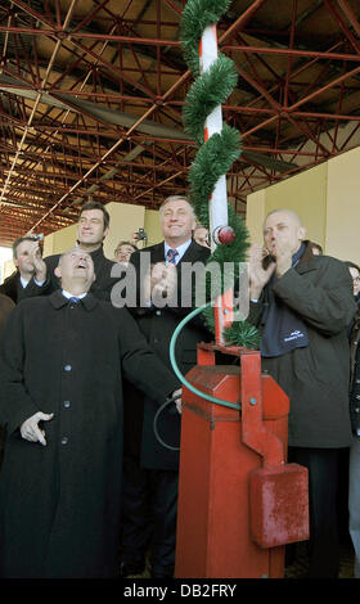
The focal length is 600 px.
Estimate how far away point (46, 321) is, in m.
2.75
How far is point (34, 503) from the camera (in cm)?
258.7
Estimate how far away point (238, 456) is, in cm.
185.3
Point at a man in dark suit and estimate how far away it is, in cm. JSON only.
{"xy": [142, 409], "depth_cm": 306.7}
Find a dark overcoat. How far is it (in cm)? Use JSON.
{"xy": [161, 346], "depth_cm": 298.3}
